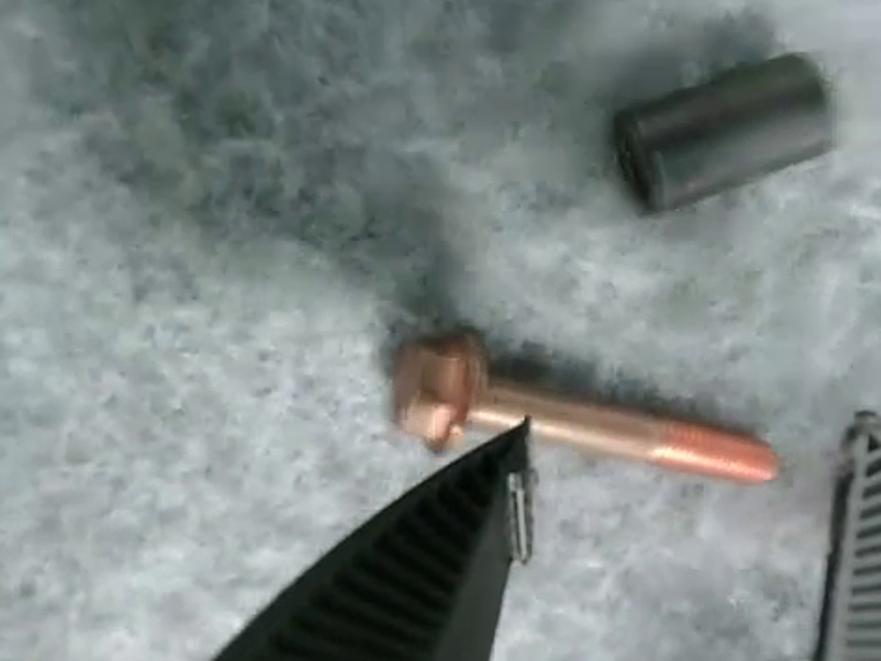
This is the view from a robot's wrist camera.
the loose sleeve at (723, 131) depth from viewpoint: 13.5 centimeters.
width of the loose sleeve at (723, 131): 1.8 centimeters.
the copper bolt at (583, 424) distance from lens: 14.6 centimeters.
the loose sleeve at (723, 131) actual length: 3.6 centimeters.
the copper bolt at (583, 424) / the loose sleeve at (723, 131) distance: 5.4 centimeters.
